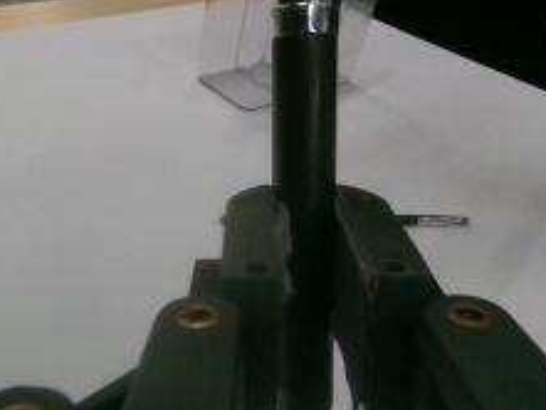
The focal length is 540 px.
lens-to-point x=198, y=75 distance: 39.2 centimetres
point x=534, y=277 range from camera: 29.5 centimetres
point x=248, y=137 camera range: 34.9 centimetres
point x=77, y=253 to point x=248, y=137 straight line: 14.7 centimetres
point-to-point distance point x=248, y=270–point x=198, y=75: 34.3 centimetres
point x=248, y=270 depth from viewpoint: 7.0 centimetres
